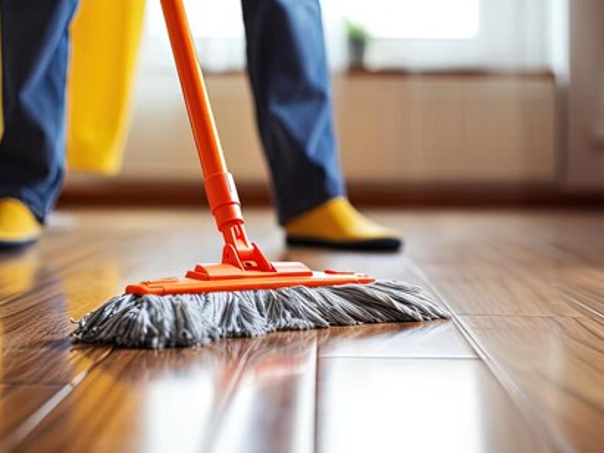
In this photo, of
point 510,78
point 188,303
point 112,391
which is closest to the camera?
point 112,391

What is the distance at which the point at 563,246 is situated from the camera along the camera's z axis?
1.71 meters

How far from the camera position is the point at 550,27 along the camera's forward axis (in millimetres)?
3274

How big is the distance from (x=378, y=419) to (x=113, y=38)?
1829 mm

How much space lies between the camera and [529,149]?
3.23 meters

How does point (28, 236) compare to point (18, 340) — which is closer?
point (18, 340)

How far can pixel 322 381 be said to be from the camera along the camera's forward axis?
62 cm

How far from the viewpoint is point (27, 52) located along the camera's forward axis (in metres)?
1.59

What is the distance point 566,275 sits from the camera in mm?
1228

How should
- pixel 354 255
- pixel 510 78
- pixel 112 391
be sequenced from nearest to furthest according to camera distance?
pixel 112 391 < pixel 354 255 < pixel 510 78

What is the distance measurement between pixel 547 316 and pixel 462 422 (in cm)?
38

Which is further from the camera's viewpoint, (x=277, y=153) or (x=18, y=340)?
(x=277, y=153)

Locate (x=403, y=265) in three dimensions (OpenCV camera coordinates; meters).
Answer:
(0.14, 0.05, 1.35)

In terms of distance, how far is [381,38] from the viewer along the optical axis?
3274 mm

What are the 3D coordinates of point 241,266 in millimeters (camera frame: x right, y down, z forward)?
(-50, 34, 842)

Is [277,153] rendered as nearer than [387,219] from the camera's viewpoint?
Yes

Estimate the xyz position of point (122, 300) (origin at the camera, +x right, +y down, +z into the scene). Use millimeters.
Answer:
(-136, 56, 767)

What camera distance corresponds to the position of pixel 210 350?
0.71 metres

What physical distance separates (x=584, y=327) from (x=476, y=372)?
214mm

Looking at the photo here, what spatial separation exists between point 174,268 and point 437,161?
6.82 ft

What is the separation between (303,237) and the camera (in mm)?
1588

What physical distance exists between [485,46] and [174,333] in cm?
264

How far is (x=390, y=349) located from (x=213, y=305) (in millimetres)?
144
